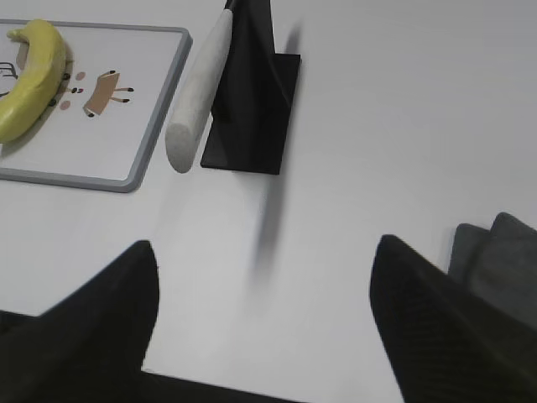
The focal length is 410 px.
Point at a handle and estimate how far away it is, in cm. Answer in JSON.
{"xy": [187, 123], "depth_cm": 23.7}
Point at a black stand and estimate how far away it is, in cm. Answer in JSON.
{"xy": [252, 105], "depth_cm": 37.5}
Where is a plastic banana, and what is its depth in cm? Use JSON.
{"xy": [23, 105], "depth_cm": 41.5}
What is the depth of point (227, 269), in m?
0.345
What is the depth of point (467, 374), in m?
0.073
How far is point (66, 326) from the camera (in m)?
0.076
